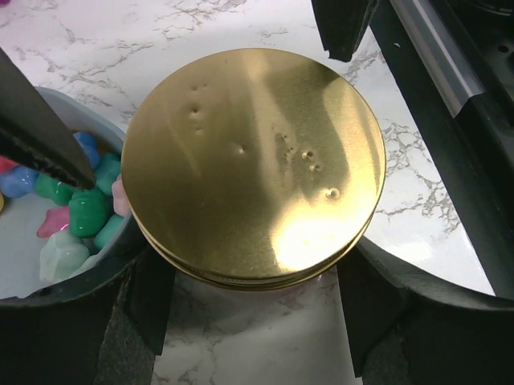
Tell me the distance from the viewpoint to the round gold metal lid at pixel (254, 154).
9.4 centimeters
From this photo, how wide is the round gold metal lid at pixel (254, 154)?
7.8 centimeters
